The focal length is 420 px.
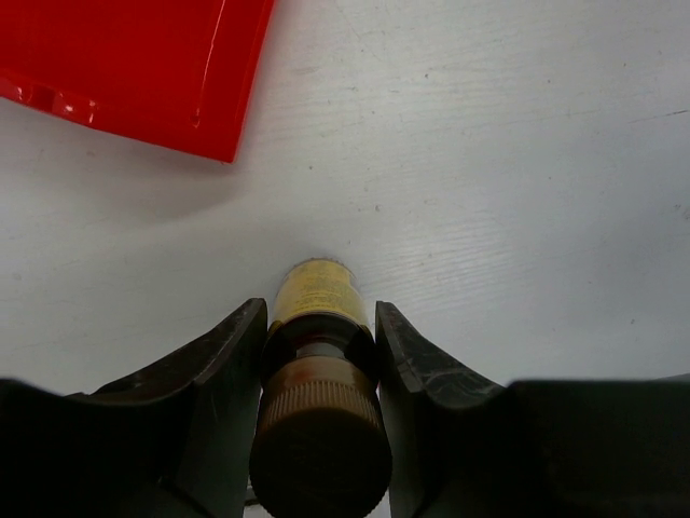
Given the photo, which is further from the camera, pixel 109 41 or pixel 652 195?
pixel 652 195

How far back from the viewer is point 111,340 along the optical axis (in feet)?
0.778

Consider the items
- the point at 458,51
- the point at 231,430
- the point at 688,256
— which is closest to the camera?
the point at 231,430

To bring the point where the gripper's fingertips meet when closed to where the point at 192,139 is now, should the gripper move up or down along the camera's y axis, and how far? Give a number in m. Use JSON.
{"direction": "up", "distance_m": 0.067}

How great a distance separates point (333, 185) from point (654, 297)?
20.1 centimetres

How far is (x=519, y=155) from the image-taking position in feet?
0.746

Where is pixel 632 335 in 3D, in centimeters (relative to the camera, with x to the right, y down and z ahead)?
(17.8, 4.3, 25.2)

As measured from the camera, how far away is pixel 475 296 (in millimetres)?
242

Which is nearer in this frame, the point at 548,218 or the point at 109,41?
the point at 109,41

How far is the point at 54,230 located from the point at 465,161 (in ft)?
0.731

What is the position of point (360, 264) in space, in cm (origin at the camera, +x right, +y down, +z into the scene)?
(1.3, 0.1, 23.5)

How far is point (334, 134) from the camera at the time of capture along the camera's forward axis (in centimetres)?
22.1

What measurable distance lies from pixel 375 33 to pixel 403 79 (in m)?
0.026

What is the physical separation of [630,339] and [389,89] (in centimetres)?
20.5

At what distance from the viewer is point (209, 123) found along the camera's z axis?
176 millimetres

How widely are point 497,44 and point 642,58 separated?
78mm

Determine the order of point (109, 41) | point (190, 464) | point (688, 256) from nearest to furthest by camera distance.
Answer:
point (190, 464)
point (109, 41)
point (688, 256)

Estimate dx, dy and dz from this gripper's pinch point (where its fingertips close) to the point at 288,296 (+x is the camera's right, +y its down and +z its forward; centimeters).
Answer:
(-1.3, -0.4, 1.5)

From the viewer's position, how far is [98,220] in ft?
0.734

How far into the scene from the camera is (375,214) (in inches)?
9.06

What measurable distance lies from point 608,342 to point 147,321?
27.0cm

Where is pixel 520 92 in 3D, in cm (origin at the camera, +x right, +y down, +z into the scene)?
(9.7, -9.0, 22.1)

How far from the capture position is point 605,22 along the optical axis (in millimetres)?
216

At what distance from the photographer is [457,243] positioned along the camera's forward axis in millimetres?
235

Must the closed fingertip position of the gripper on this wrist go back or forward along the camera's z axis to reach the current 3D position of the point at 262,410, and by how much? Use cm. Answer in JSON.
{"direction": "back", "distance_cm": 5.5}

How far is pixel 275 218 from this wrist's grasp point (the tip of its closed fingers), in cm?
9.3

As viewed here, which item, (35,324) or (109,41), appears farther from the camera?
(35,324)
